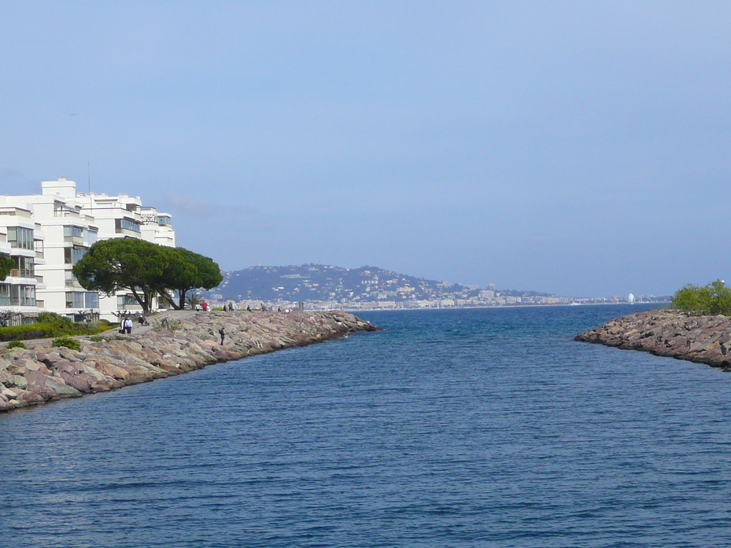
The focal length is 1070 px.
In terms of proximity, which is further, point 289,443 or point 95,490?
point 289,443

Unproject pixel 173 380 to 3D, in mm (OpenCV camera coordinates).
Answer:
(-11315, 6319, 64277)

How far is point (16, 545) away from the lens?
67.2 feet

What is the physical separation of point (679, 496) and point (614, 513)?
2352mm

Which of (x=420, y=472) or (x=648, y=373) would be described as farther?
(x=648, y=373)

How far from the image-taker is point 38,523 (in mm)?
22405

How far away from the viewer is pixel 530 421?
38.3 meters

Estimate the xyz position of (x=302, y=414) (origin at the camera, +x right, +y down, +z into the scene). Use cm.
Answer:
(-244, 552, 4198)

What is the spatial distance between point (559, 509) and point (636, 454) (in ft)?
26.2

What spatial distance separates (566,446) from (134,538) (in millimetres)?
14831

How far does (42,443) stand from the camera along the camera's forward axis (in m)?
35.4

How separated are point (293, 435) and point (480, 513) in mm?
14688

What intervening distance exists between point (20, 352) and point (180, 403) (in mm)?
14648

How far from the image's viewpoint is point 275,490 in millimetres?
25021

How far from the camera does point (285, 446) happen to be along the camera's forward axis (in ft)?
108

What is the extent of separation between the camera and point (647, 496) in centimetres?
2274

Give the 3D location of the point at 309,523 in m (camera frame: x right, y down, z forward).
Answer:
(-1.10, 4.95, 21.19)

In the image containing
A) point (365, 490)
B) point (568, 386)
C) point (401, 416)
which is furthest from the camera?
point (568, 386)

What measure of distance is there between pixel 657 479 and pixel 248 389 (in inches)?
1295

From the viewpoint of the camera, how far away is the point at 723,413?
123ft

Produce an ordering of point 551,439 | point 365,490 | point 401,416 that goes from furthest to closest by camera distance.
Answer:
point 401,416 > point 551,439 > point 365,490

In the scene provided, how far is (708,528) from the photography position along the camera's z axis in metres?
19.5

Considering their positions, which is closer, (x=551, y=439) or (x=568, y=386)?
(x=551, y=439)
